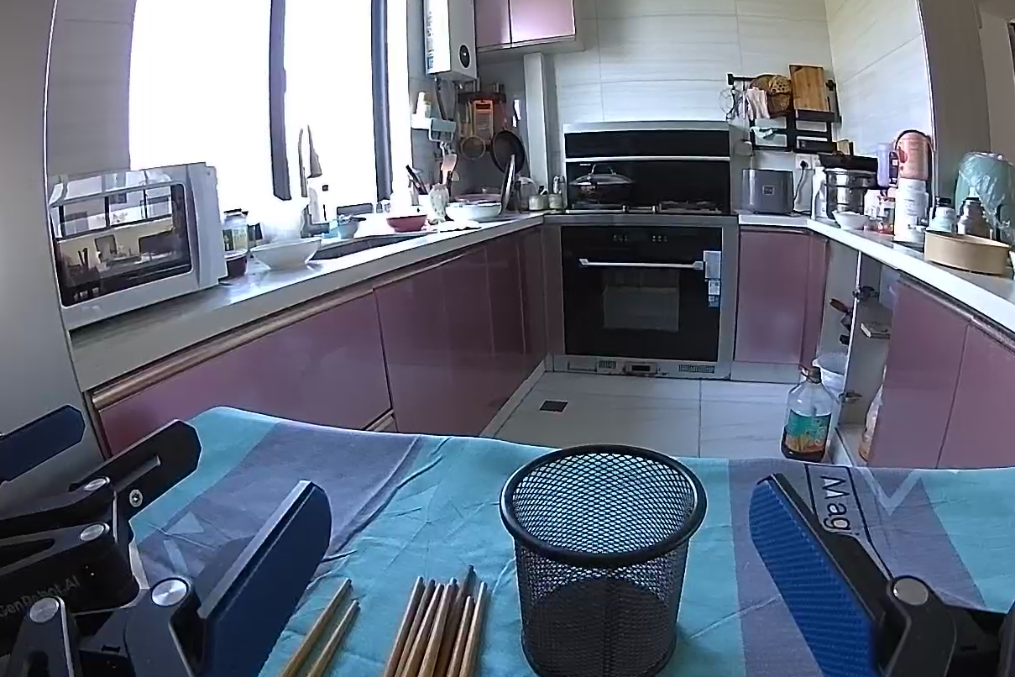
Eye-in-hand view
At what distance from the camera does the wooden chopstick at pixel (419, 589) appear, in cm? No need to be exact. I'd say 28 cm.
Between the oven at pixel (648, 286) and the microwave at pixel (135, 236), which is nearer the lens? That's the microwave.
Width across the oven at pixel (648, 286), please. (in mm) Looks like 830 mm.
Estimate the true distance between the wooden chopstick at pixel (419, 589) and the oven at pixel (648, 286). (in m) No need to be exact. They're about 2.21 m apart.
